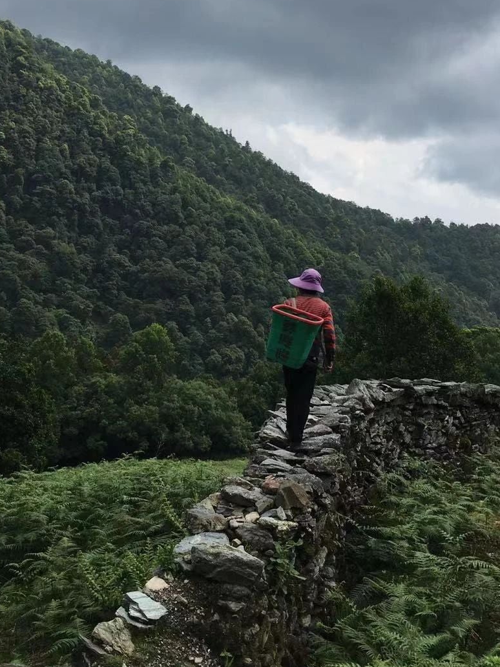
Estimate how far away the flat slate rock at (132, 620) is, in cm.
520.3
